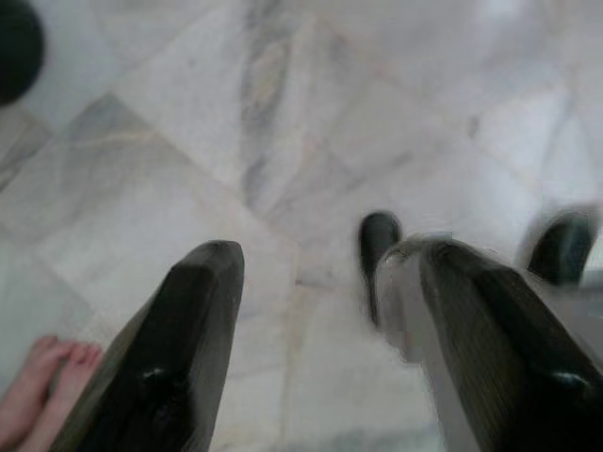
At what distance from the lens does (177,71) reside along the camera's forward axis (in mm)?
660

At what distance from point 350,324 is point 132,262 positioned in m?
0.407

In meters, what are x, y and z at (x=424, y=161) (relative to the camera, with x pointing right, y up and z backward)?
(0.196, 0.110, -0.631)

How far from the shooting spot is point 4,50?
649mm

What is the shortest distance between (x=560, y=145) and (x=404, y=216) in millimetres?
271

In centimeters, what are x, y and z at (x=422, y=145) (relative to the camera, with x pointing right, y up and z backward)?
(19.3, 13.6, -63.1)

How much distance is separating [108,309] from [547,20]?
0.897 m

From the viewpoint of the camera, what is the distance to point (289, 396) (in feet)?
2.212

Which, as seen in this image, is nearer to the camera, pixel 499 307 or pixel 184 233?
pixel 499 307

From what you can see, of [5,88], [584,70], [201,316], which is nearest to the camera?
[201,316]

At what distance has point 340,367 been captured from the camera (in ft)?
2.174

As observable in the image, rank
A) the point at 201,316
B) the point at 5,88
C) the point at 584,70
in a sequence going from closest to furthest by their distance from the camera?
the point at 201,316 < the point at 584,70 < the point at 5,88

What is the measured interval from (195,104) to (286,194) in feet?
0.731

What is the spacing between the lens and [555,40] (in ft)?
1.992

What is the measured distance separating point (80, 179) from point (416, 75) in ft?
2.030

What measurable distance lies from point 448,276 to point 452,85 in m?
0.625

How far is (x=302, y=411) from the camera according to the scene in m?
0.674

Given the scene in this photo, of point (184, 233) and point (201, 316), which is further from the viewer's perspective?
point (184, 233)

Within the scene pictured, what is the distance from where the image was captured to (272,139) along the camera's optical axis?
2.141 ft

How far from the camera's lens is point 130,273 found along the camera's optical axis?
2.276ft

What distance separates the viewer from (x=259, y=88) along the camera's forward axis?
0.649 meters

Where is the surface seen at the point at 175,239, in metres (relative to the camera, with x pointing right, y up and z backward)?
(-0.231, -0.021, -0.680)
